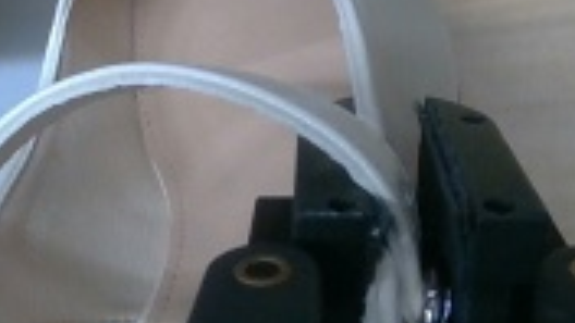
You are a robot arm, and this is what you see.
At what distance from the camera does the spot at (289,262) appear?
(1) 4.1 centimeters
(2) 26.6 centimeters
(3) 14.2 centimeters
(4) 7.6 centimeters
(4)
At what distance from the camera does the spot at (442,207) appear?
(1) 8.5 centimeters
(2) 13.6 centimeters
(1)
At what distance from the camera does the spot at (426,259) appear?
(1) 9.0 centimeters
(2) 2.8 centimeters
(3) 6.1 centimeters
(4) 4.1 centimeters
(1)
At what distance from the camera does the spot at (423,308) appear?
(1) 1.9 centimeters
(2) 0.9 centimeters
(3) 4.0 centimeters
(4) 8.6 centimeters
(4)
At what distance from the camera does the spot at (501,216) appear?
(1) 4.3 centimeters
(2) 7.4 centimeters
(2)
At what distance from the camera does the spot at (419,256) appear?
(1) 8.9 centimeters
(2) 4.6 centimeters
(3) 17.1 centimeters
(1)
